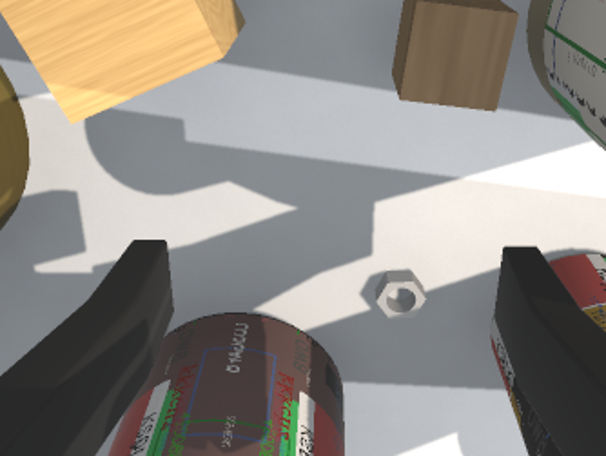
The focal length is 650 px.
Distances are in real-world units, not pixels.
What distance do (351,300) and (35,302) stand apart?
0.098 m

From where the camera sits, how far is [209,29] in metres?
0.128

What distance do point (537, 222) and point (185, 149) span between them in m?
0.104

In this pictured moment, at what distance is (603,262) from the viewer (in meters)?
0.182

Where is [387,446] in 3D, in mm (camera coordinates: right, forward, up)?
(30, 232, -75)

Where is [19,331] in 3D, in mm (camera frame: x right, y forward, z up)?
(-89, 214, -32)

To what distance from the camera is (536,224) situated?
18.8 cm

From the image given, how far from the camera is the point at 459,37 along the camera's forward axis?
0.140m

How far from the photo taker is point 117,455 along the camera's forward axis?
0.170 m

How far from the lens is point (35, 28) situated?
13.0cm

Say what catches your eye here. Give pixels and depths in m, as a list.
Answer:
- nut [405,304]: 0.199 m
- block [452,48]: 0.141 m

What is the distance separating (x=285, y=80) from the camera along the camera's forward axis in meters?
0.170

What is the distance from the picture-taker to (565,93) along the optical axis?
5.53 inches
